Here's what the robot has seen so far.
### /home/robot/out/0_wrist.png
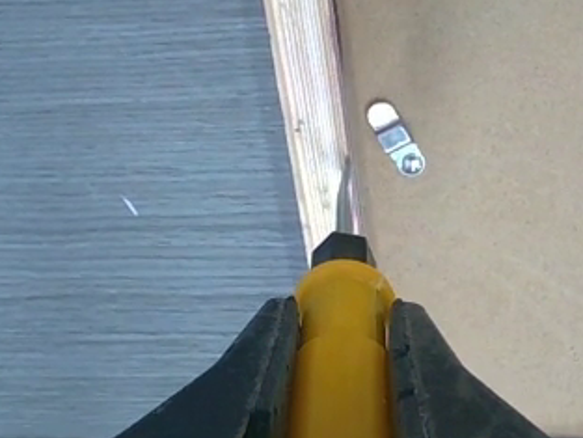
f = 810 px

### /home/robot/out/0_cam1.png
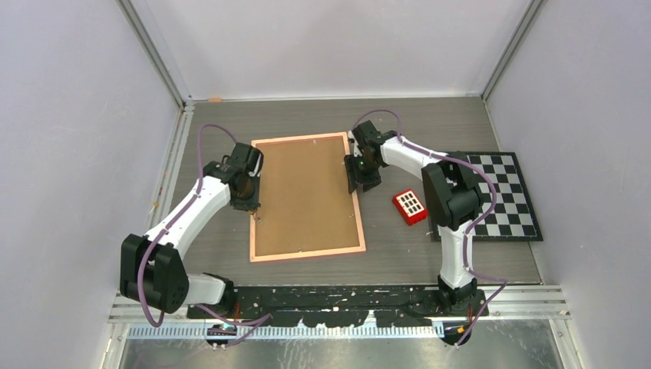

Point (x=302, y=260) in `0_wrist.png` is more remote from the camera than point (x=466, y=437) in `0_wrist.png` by 16.7 cm.
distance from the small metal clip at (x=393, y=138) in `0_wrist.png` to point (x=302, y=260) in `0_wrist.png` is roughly 5.3 cm
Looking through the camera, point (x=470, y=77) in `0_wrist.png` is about 20.7 cm away.
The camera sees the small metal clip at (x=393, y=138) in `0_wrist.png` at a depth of 21.8 cm.
